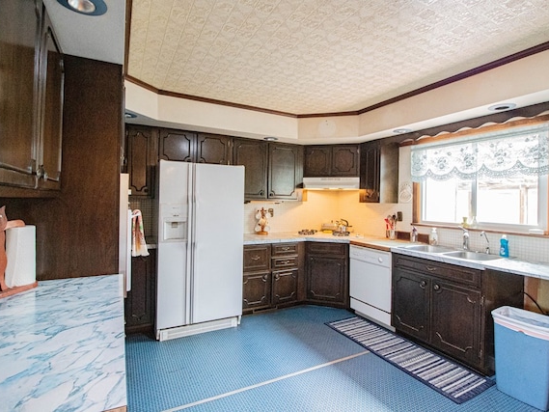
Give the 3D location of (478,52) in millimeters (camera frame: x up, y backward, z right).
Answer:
(1146, -2285, 1522)

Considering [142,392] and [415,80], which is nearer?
[142,392]

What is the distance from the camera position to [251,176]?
3995 mm

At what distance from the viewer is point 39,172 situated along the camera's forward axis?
125 cm

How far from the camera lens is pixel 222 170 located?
3374mm

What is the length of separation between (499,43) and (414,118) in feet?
3.29

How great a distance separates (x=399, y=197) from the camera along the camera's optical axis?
395 cm

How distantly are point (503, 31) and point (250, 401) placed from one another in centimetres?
299

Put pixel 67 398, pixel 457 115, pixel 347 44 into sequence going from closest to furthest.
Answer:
pixel 67 398 < pixel 347 44 < pixel 457 115

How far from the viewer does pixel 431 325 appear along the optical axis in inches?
111

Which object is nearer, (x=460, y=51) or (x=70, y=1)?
(x=70, y=1)

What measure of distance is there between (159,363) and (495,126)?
373 centimetres

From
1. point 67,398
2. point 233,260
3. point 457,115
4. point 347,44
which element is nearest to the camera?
point 67,398

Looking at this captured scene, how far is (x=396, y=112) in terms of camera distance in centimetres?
331

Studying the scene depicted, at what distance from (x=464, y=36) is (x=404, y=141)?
173 centimetres

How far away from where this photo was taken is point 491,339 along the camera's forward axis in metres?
2.45

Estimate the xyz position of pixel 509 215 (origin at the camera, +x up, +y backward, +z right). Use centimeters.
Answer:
(-9, -288, 222)

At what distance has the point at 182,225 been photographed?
128 inches

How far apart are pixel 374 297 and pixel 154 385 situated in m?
2.33

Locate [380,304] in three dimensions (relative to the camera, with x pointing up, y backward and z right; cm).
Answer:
(-108, -339, 117)

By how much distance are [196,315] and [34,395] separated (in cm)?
259

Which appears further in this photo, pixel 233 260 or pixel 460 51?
pixel 233 260

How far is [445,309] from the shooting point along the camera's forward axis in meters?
2.71
